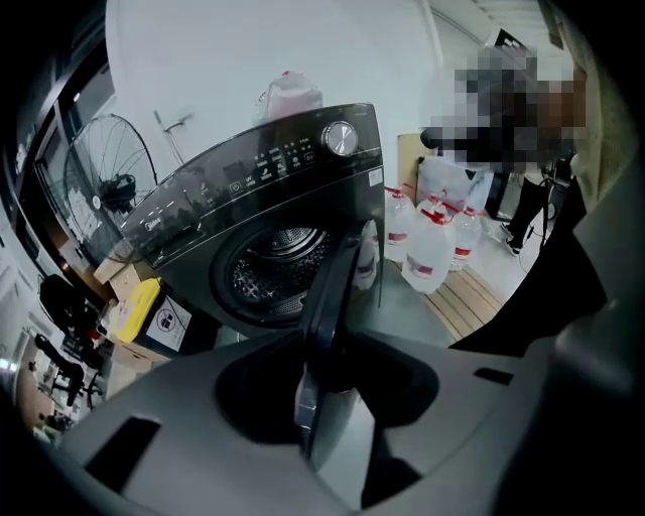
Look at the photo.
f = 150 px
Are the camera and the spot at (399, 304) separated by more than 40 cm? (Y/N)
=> Y
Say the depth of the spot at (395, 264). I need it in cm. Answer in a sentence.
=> Along the camera's viewing axis, the spot at (395, 264) is 102.1 cm out.
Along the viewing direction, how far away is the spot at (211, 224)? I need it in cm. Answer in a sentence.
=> Measured from the camera, the spot at (211, 224) is 23.8 cm away.
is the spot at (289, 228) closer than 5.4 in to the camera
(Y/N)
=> N
